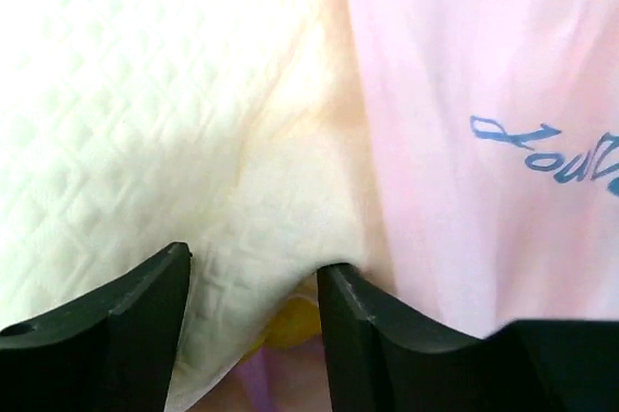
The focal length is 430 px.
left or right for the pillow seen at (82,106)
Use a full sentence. For alignment with the pillow seen at (82,106), the direction of travel is left.
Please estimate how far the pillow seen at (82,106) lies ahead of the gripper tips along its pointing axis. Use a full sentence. The axial distance from the jaws to the pillow seen at (82,106) is 3.4 cm.
